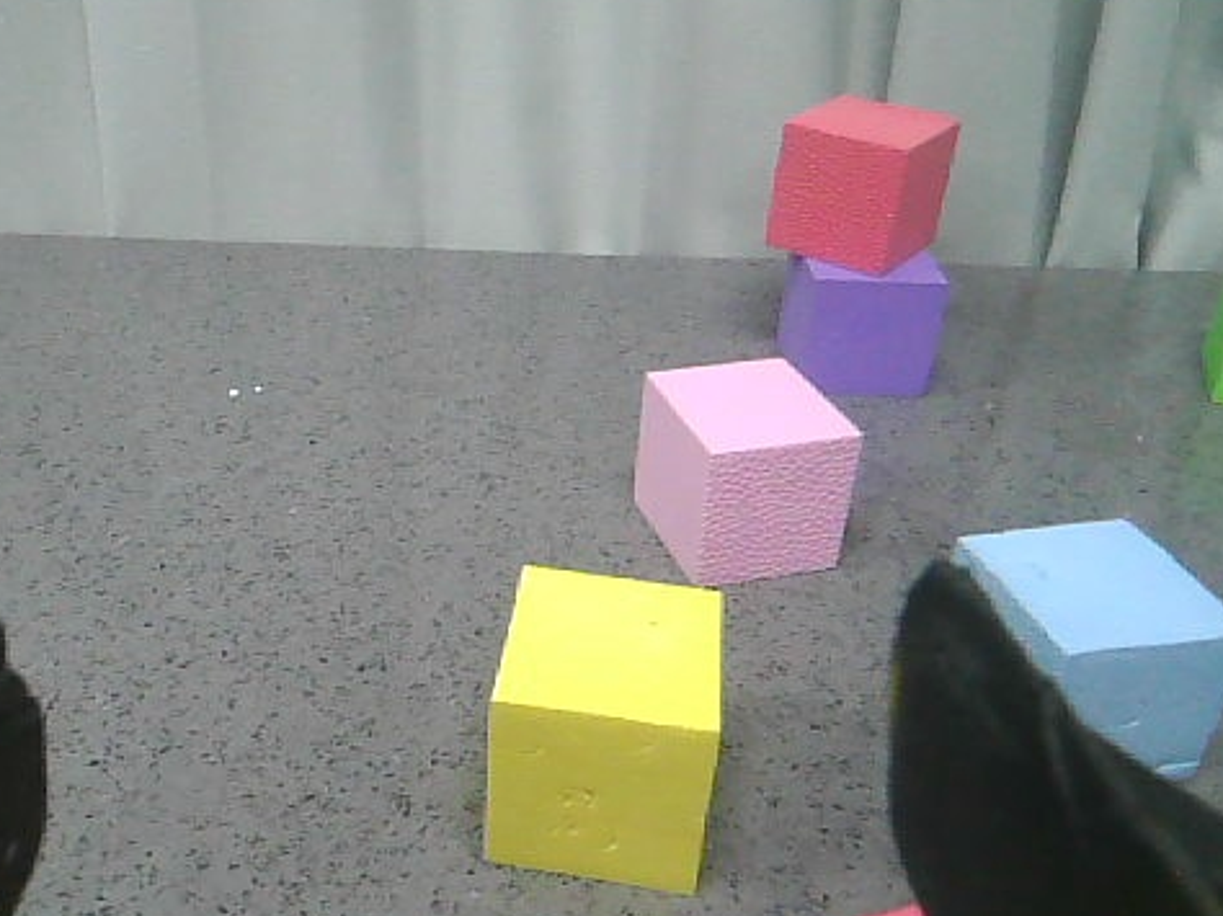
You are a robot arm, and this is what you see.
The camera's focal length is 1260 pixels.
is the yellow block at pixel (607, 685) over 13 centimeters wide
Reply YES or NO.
NO.
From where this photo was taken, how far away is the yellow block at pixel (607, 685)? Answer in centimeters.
Roughly 33.4 centimeters.
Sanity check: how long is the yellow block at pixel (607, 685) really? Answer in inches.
Roughly 3.2 inches.
